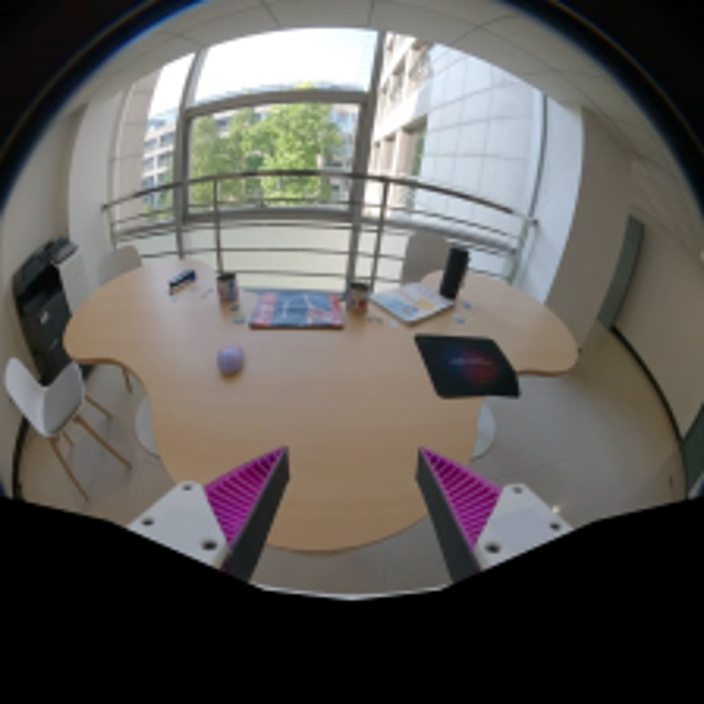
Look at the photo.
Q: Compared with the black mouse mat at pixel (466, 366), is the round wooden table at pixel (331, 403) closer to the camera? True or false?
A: True
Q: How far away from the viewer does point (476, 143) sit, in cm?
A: 223.0 cm
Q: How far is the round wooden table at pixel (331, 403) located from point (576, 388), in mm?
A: 2469 mm
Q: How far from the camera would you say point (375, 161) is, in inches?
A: 67.4 in
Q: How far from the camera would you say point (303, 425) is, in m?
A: 0.520 m
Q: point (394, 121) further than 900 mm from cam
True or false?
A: True
